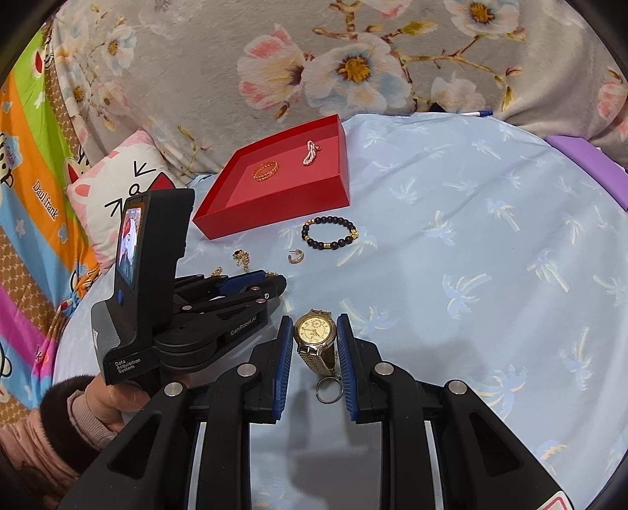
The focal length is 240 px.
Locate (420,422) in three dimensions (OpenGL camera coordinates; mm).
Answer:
(29, -44, -53)

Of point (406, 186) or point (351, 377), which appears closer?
point (351, 377)

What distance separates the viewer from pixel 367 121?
0.432m

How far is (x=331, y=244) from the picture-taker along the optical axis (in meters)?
0.260

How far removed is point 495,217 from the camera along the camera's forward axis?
0.687 feet

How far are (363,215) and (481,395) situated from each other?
0.230 metres

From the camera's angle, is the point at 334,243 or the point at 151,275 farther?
the point at 334,243

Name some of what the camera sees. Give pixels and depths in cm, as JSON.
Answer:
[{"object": "gold watch", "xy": [315, 334], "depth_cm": 12.3}, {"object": "cartoon pillow", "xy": [118, 188], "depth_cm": 49.7}]

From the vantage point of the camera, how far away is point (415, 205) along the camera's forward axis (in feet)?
0.876

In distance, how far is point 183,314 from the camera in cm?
14.0

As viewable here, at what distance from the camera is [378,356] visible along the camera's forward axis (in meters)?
0.089

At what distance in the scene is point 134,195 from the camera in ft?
0.416

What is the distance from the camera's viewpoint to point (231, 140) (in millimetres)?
570

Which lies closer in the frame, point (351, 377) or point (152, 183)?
point (351, 377)

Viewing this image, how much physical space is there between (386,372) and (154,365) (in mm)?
124

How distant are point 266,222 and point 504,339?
12.43 inches

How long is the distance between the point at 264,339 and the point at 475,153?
0.385m

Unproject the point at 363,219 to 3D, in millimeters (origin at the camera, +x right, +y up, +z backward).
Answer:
(57, 53, -280)
